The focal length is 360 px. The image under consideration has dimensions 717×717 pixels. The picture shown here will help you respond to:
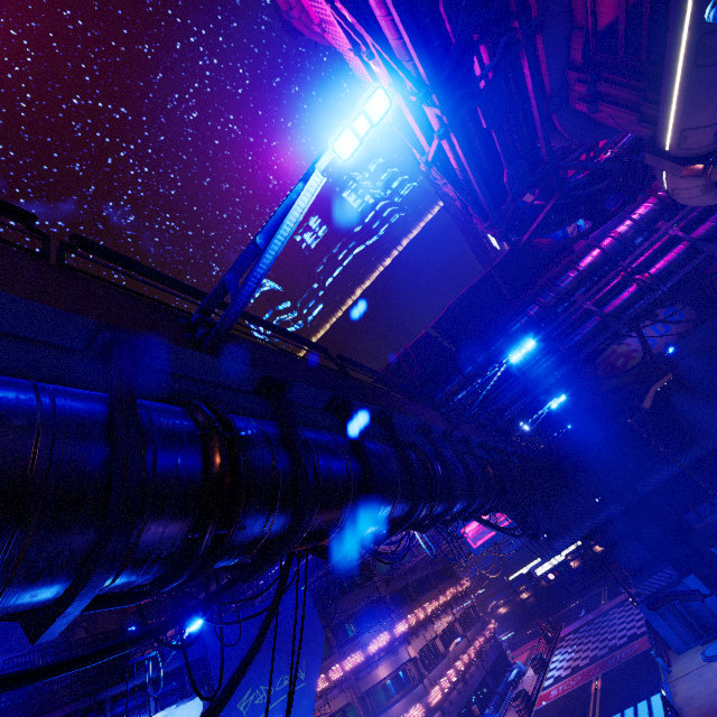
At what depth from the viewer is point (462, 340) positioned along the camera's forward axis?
21531mm

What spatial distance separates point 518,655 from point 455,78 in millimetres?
57839

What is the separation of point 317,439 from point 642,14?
10.6 metres

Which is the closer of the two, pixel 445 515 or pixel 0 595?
pixel 0 595

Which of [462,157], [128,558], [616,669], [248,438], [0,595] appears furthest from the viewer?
[616,669]

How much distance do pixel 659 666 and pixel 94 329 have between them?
113ft

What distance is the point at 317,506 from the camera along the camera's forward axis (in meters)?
4.55

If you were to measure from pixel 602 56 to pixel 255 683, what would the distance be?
84.7ft

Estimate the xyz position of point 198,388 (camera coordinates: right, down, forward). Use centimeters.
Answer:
(-198, 37, 445)

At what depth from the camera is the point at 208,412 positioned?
12.4ft

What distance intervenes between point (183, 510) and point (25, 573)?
1.02 metres

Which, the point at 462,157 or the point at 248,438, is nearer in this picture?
the point at 248,438

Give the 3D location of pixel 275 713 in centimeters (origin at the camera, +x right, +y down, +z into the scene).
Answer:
(-377, 1601, 1619)

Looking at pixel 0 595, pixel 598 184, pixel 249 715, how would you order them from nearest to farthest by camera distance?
pixel 0 595, pixel 598 184, pixel 249 715

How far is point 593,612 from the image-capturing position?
41.3 m

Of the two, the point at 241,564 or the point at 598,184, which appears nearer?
the point at 241,564

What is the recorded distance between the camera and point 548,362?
1948cm

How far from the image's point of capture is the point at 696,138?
23.0 feet

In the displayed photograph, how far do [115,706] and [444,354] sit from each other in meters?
21.1

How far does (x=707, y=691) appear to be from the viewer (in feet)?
56.3

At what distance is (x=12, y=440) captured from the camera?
2342 mm

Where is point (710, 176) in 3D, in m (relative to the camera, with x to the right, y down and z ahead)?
(7.30, -3.77, 7.43)

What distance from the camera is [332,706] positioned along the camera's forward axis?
28109mm
